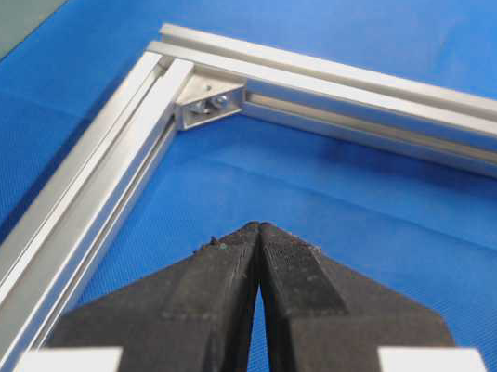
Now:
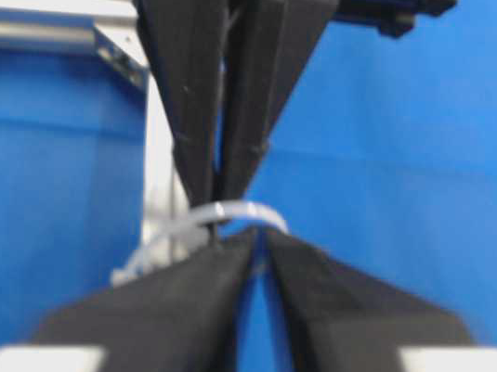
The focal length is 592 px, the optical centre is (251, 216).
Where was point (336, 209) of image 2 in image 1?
out of view
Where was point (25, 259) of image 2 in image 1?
out of view
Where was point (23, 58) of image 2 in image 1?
[490, 184]
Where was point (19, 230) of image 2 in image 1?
out of view
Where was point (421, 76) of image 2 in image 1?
out of view
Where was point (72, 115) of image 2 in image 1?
out of view
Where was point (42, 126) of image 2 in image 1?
out of view
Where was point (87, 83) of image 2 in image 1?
out of view
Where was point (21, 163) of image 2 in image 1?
out of view
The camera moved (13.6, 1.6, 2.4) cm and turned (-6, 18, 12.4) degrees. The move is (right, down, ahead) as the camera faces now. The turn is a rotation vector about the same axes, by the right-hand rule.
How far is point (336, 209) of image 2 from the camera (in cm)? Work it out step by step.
Match in image 1: out of view, so can't triangulate
Estimated depth ≈ 29.4 cm
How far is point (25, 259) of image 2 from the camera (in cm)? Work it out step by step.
Match in image 1: out of view, so can't triangulate
Estimated depth ≈ 24.6 cm
